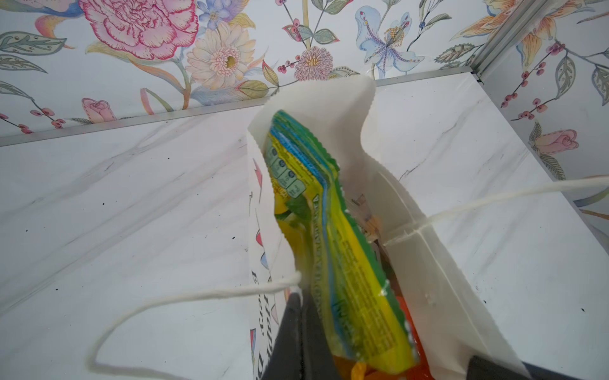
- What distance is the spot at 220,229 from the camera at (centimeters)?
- Approximately 35.6 centimeters.
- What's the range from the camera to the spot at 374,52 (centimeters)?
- It's about 50.0 centimeters away.
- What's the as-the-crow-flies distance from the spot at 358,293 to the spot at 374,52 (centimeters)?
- Roughly 54.8 centimeters in a straight line.
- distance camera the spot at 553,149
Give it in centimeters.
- Approximately 48.2 centimeters.
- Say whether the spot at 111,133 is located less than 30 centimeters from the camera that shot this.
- no
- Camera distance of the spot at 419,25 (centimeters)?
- It's about 47.0 centimeters away.
